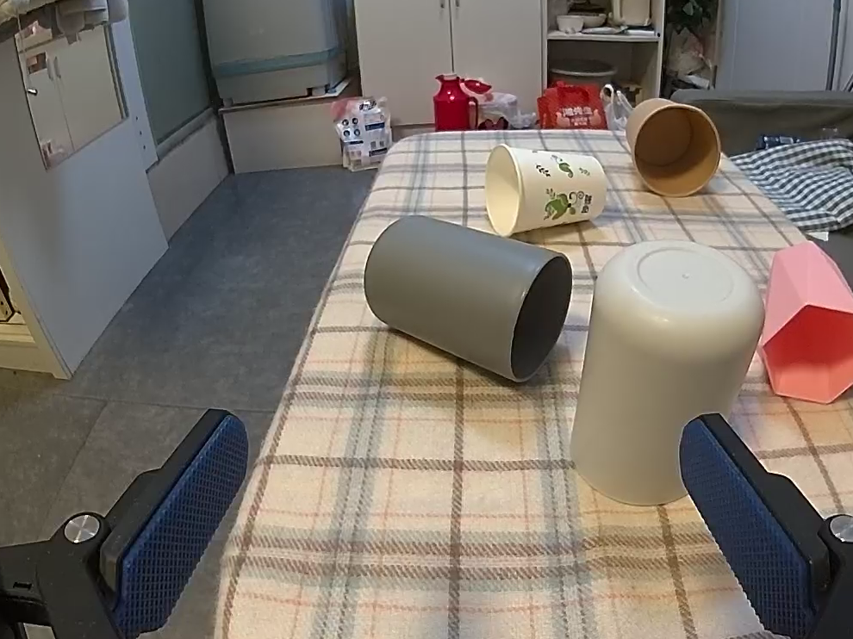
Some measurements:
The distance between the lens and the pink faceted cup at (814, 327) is 0.236m.
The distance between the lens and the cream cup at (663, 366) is 0.172m.
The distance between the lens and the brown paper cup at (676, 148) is 0.515m.
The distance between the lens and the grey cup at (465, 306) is 0.262m.
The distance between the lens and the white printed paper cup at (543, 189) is 0.388m.
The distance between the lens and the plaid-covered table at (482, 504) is 0.219m.
